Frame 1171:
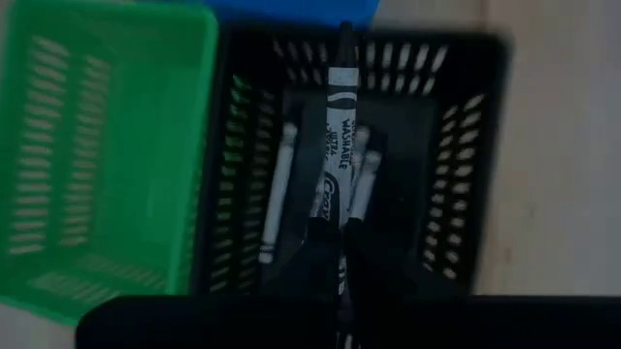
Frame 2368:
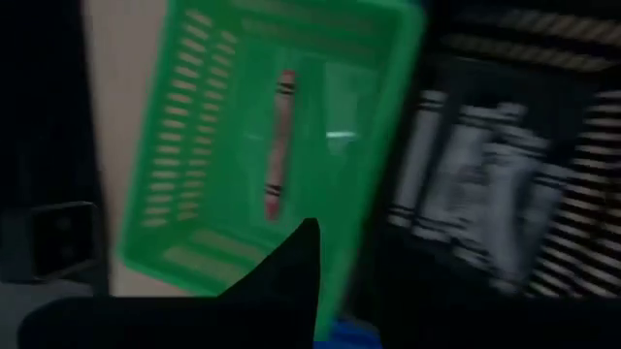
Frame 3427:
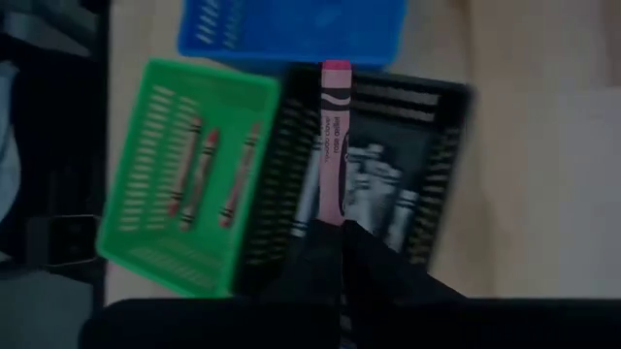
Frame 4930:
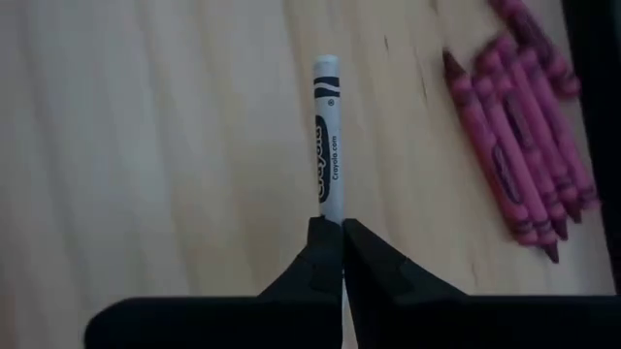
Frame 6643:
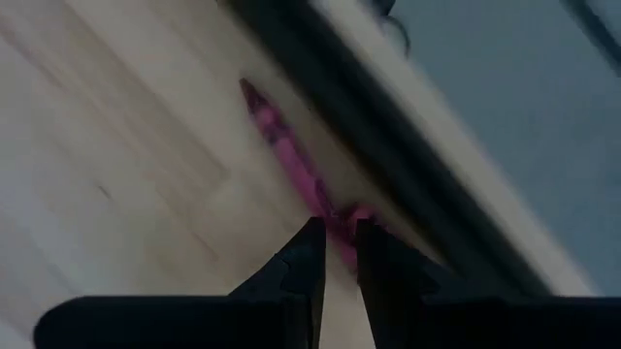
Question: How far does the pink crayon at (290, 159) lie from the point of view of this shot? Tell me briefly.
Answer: Depth: 12 centimetres.

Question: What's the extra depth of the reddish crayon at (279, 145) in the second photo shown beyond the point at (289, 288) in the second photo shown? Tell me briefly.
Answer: Around 13 centimetres deeper.

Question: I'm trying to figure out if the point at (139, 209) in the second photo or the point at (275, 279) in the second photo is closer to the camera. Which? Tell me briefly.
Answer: It's the point at (275, 279) in the second photo.

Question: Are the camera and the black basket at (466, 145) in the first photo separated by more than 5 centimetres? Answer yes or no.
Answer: yes

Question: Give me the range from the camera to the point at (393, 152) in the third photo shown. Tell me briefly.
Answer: Estimated at 22 centimetres.

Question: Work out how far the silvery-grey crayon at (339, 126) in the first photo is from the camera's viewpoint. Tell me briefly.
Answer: It's roughly 9 centimetres from the lens.

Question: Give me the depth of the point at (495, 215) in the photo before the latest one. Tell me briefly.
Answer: Looks like 14 centimetres.

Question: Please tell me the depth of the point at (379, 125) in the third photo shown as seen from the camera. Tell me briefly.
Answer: Depth: 23 centimetres.

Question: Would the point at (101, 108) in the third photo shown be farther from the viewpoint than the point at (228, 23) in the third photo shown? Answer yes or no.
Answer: yes

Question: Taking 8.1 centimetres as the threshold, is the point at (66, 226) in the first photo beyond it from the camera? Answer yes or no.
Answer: yes

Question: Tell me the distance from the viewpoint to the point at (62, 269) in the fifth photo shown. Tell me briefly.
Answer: 12 centimetres.

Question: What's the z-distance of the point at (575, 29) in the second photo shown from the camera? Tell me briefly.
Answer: About 13 centimetres from the camera.

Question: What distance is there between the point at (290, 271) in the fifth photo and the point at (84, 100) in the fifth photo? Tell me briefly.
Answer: Close to 11 centimetres.

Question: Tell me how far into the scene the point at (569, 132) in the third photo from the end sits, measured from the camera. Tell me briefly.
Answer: Roughly 19 centimetres.

